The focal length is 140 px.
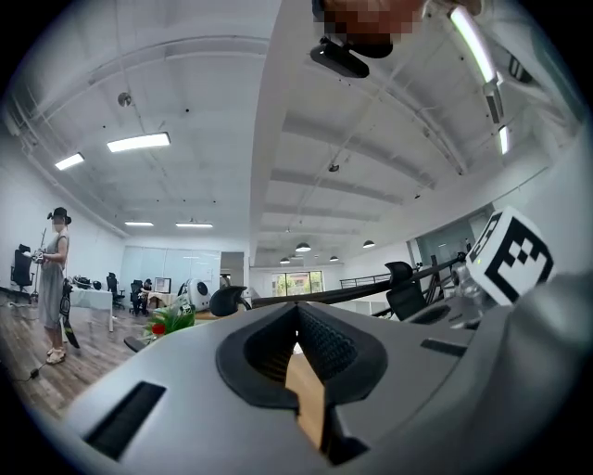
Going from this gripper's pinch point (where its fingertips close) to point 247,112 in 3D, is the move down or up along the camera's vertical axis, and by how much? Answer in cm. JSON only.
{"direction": "up", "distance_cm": 221.4}

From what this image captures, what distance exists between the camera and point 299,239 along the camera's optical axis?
7112mm

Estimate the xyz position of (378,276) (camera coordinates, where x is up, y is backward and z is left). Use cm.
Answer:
(-189.3, -585.4, -382.0)

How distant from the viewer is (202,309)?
56.52 inches

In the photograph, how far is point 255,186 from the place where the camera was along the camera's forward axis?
1536 mm

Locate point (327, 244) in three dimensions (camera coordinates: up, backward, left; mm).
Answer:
(-440, -7496, -1688)

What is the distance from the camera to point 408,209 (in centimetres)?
516.4

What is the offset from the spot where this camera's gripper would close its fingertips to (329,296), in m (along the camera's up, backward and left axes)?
(-0.351, -0.775, -0.213)

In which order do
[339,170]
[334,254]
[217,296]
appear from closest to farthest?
[217,296], [339,170], [334,254]

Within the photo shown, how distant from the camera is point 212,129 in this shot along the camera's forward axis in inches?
80.55

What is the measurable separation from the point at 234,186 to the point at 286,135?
2065 millimetres

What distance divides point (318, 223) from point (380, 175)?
3224 millimetres

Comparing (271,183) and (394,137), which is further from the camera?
(271,183)

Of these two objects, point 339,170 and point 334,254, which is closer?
point 339,170

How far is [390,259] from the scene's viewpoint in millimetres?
5672

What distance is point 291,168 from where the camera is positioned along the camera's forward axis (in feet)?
11.17

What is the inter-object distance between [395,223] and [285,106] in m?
6.70

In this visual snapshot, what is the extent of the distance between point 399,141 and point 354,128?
1.31 meters

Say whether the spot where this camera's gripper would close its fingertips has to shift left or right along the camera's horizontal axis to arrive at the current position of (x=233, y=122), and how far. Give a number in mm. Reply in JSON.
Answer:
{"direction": "left", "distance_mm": 1173}

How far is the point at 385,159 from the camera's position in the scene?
296.4cm

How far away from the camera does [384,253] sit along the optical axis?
5.95m

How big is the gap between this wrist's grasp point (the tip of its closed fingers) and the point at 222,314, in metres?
0.76

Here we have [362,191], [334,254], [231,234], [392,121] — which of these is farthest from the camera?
[334,254]

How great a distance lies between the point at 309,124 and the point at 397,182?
364.7 cm

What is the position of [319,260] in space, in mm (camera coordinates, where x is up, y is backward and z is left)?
(-1267, -7296, -1202)

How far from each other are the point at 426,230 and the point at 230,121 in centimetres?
726.5

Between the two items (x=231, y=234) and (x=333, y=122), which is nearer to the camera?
(x=333, y=122)
